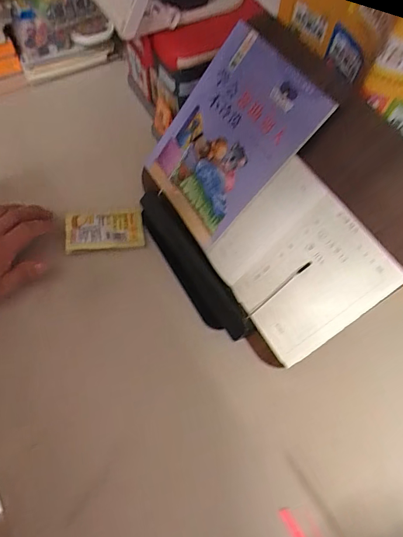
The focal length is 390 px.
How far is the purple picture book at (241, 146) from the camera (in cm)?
41.8
